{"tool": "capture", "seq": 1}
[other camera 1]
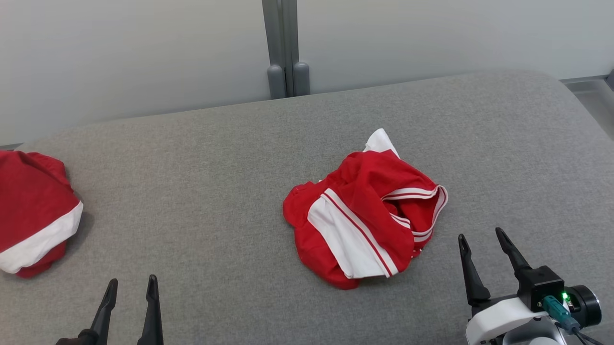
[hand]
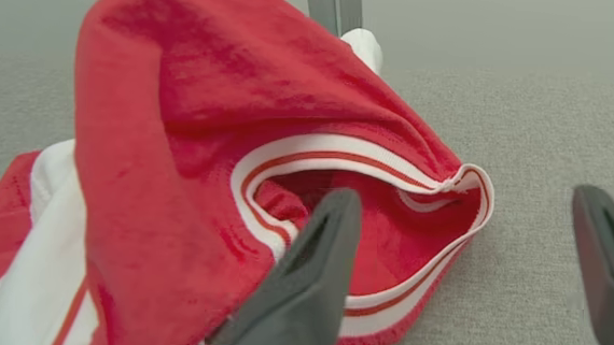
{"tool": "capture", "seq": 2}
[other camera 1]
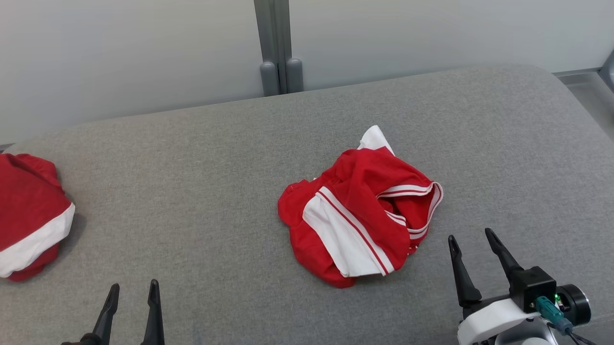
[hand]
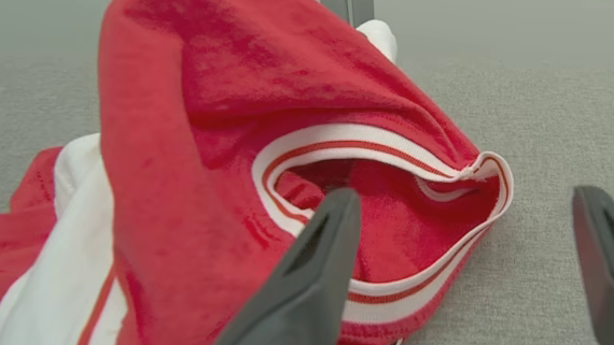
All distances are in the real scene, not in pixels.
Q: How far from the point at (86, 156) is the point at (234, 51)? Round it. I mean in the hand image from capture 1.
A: The point at (86, 156) lies at a distance from the point at (234, 51) of about 6 cm.
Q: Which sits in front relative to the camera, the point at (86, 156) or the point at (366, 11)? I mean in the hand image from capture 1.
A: Of the two, the point at (86, 156) and the point at (366, 11), the one nearest the camera is the point at (86, 156).
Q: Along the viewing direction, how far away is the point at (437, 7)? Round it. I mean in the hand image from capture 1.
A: The photo places the point at (437, 7) at a depth of 72 cm.
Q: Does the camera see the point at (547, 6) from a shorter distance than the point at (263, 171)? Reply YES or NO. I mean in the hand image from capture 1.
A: NO
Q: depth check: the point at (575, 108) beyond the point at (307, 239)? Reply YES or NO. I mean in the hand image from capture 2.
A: YES
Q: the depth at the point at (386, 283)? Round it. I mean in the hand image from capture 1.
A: The point at (386, 283) is at a depth of 21 cm.
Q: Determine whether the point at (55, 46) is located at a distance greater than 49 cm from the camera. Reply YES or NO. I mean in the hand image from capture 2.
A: YES
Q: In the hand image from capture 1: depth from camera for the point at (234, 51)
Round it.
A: The distance between the lens and the point at (234, 51) is 21 cm.
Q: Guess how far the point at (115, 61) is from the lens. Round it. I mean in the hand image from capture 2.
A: The camera depth at the point at (115, 61) is 19 cm.
